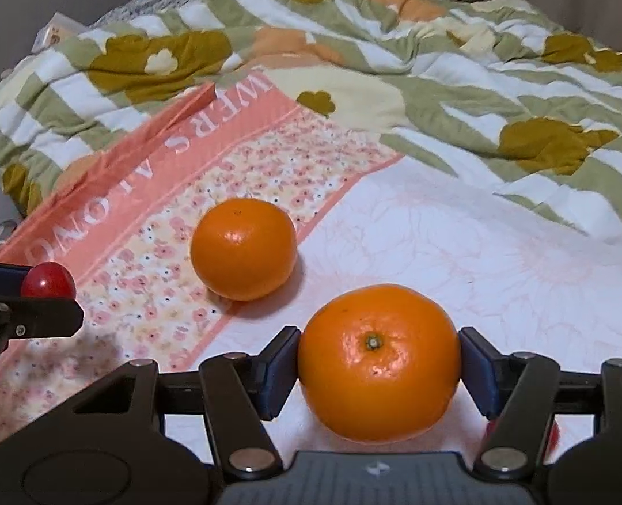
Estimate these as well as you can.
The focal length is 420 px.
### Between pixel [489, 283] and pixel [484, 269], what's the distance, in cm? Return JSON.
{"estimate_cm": 1.0}

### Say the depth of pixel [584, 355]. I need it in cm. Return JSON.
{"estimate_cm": 19.0}

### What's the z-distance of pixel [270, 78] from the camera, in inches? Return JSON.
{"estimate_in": 28.1}

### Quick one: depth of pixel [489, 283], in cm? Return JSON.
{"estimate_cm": 23.0}

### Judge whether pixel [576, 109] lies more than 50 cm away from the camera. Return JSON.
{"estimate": true}

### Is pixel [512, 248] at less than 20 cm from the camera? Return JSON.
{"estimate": false}

